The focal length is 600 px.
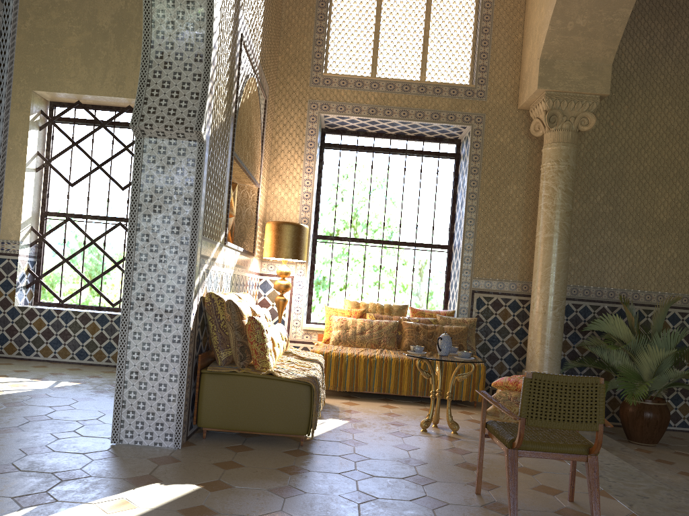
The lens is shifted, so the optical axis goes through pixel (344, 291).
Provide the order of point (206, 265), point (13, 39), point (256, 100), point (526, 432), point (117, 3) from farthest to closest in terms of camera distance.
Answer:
1. point (117, 3)
2. point (256, 100)
3. point (206, 265)
4. point (526, 432)
5. point (13, 39)

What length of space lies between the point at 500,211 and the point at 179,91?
22.4 ft

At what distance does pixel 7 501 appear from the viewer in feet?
14.1

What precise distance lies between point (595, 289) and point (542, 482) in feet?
20.1

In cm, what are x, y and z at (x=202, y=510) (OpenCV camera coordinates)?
(-106, 163, 443)

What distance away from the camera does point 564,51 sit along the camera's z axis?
386 inches

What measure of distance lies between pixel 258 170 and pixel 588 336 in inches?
263

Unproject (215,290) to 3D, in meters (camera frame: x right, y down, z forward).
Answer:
(-1.55, -0.01, 7.19)

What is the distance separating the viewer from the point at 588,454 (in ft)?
15.5

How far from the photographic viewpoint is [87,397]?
814 centimetres

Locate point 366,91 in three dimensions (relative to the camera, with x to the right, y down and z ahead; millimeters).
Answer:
(404, -3692, 11007)

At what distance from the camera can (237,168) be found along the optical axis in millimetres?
8381

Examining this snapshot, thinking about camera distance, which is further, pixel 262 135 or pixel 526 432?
pixel 262 135

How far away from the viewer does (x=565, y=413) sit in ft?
15.0

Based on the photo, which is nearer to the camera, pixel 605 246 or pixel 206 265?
pixel 206 265

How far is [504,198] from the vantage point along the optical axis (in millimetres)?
11010

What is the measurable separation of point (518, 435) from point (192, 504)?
2554 millimetres

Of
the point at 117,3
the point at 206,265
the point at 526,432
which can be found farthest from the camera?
the point at 117,3

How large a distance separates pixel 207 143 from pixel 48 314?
6.54m

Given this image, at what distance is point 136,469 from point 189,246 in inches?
85.0

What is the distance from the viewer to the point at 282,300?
1010 centimetres

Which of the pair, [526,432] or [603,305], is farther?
[603,305]

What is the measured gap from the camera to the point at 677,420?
11.0m
